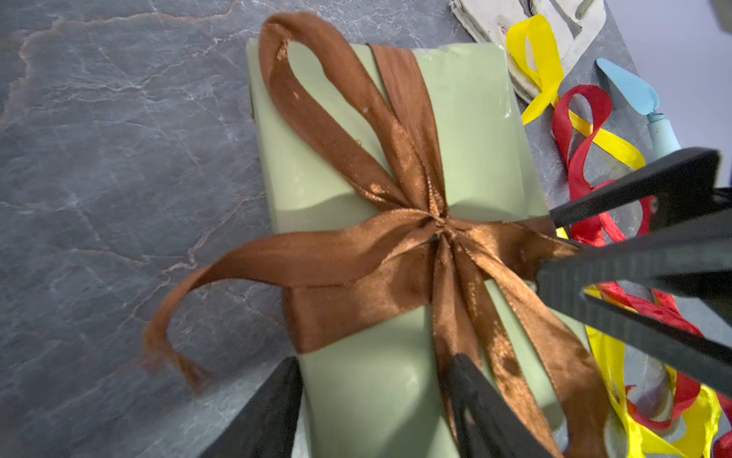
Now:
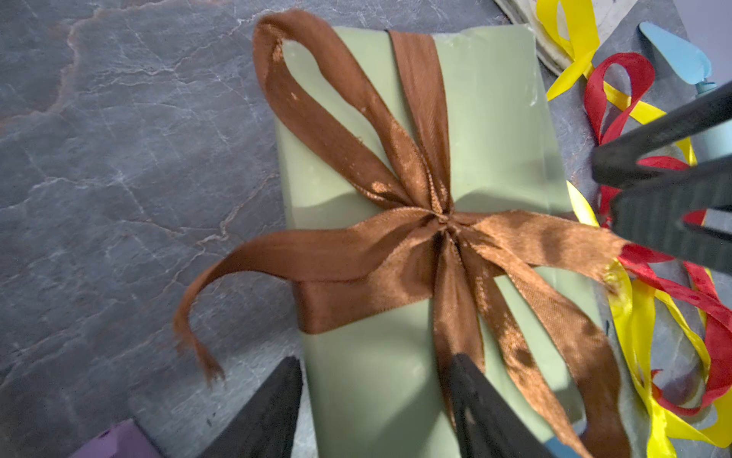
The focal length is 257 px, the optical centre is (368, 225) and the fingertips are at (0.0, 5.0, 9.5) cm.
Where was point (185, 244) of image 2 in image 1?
[147, 274]
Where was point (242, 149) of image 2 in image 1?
[215, 171]
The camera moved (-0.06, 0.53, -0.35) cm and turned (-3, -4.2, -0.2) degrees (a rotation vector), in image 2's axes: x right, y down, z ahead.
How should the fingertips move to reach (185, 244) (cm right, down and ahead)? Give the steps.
Same point in image 1: (147, 274)
Lens distortion: small, but non-square pixels can throw off triangulation
Depth by eye ≈ 13.1 cm
Right of the camera = (x - centre x) × depth / focal length = (185 - 368) × 13.1 / 257 = -9.3 cm
Down from the camera = (y - centre y) × depth / focal length = (244 - 225) × 13.1 / 257 = 1.0 cm
Offset = (right, down, depth) - fingertips = (-9.3, 1.0, 13.1) - (0.0, 5.0, 9.5) = (-9.3, -4.0, 3.6) cm
Would the fingertips close on that exact spot? no
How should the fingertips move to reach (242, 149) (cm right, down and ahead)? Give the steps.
Same point in image 1: (215, 171)
Lens distortion: small, but non-square pixels can throw off triangulation
Depth by eye ≈ 14.6 cm
Right of the camera ≈ -7.2 cm
Down from the camera ≈ -4.0 cm
Offset = (right, down, depth) - fingertips = (-7.2, -4.0, 14.6) - (0.0, 5.0, 9.5) = (-7.2, -9.0, 5.1) cm
Would the fingertips close on that exact spot? no
